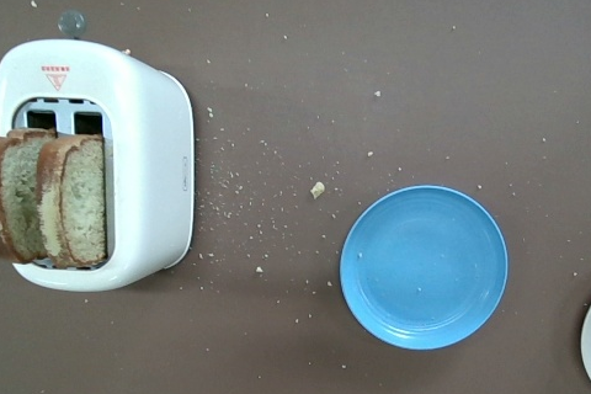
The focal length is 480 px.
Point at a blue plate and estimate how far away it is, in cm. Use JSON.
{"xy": [424, 256], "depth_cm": 58.0}
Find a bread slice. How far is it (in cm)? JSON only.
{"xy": [72, 170], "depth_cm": 36.9}
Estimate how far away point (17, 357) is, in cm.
62.1
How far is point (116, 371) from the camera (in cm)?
62.1
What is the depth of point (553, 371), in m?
0.606
